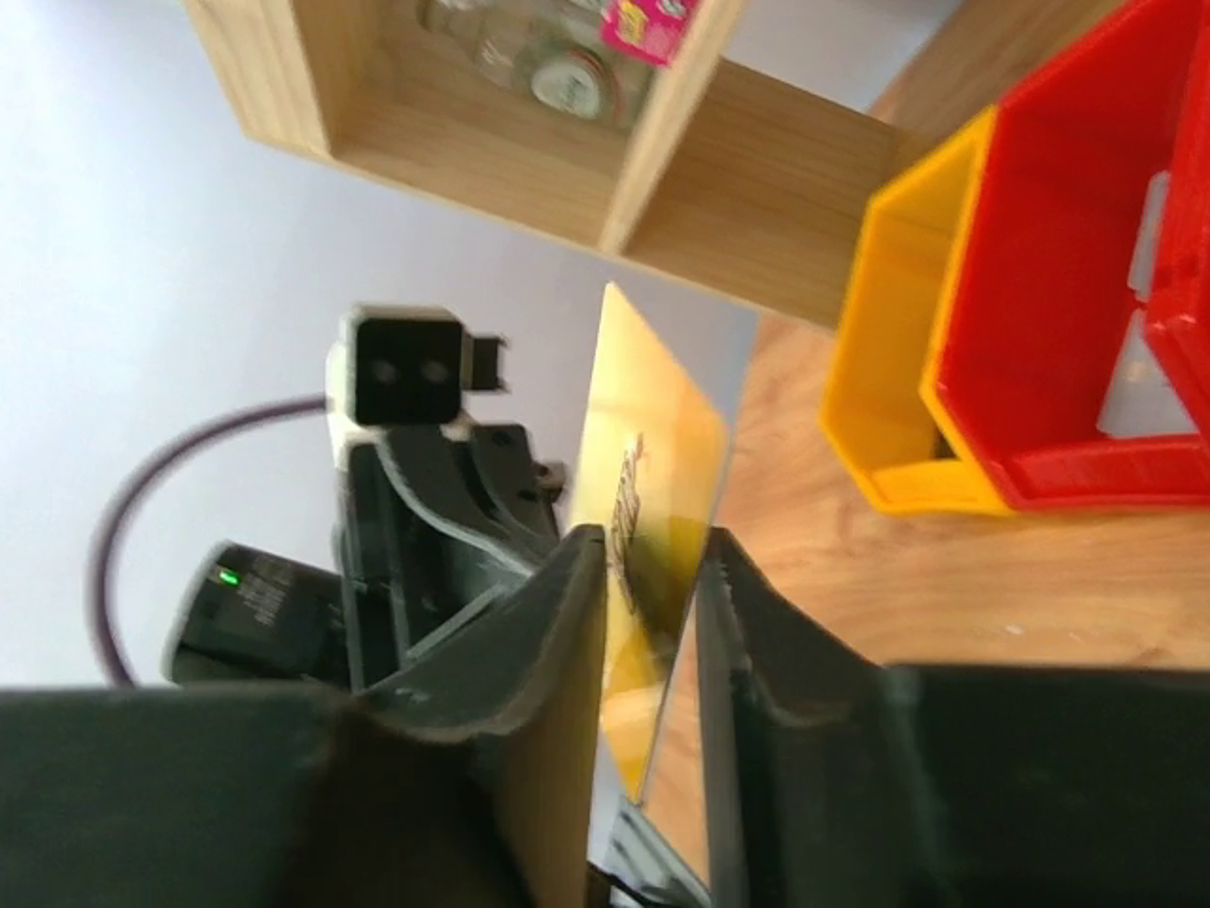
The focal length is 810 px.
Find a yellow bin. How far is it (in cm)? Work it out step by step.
Pixel: (898, 443)
Edges: (904, 174), (916, 512)
Span in pixels = sqrt((916 - 904)^2 + (512 - 174)^2) = 338 px
Real span ≈ 18.1 cm
Depth = focal length * real span / span in pixels = 810 * 18.1 / 338 = 43.4 cm
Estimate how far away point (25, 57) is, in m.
0.838
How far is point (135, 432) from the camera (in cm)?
81.1
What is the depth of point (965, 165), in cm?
39.4
